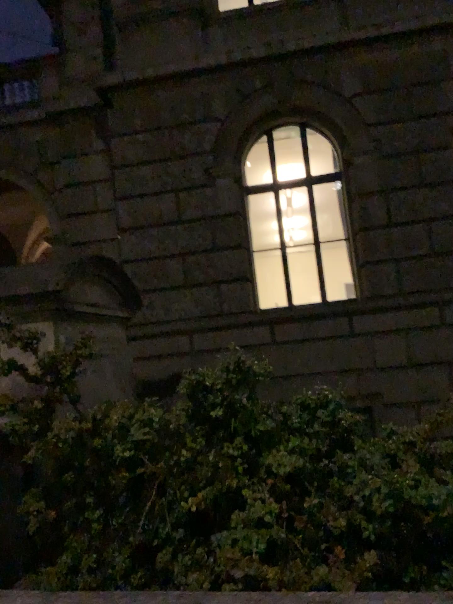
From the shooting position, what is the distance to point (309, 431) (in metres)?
1.77

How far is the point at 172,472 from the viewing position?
5.09 ft

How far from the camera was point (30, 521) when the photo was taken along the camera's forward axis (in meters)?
2.44

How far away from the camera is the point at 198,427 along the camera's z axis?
1.67 meters

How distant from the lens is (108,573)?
178 cm

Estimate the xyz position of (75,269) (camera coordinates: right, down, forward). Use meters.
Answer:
(-1.21, -0.21, 4.07)

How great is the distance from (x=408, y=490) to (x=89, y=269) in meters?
3.46

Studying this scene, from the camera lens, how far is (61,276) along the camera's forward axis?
3.80 m

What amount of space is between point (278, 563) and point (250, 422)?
430 mm

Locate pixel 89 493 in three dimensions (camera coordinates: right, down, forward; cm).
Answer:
(-57, 83, 212)

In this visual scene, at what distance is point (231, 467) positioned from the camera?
1.55 metres

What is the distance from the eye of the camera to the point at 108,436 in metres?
1.50

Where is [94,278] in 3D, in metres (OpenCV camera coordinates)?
(-1.12, -0.15, 4.33)

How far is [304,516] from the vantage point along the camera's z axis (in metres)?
1.43
